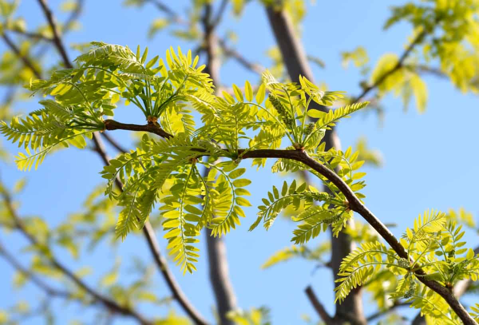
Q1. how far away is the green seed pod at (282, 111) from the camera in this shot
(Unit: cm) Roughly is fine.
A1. around 51 cm

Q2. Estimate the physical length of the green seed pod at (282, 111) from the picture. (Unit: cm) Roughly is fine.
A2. around 3 cm

